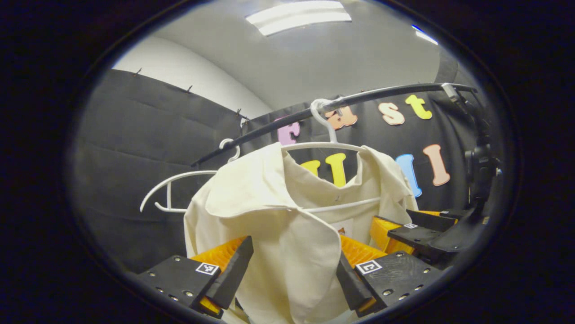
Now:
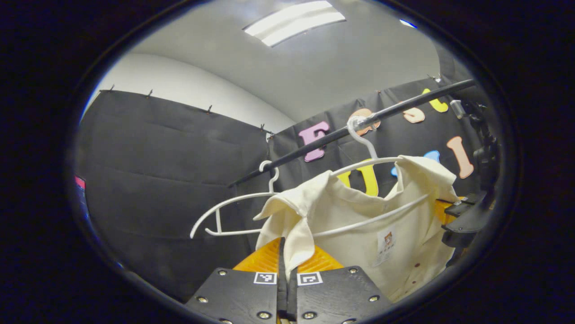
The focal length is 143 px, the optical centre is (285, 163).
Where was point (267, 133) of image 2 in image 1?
[243, 118]
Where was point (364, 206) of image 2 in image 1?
[314, 190]
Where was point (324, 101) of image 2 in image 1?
[306, 94]
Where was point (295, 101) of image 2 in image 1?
[277, 91]
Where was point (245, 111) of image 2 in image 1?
[225, 94]
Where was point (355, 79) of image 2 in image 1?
[343, 77]
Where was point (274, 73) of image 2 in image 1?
[262, 61]
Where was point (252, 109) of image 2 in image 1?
[232, 93]
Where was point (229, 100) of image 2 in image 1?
[211, 82]
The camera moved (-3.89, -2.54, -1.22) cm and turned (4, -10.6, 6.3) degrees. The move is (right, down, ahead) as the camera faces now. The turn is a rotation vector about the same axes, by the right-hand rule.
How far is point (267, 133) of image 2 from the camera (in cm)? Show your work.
In image 1: (243, 118)
Lens distortion: too large to triangulate
Depth ≈ 157.7 cm
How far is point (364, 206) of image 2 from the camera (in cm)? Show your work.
In image 1: (314, 190)
Lens distortion: too large to triangulate
Depth ≈ 18.1 cm
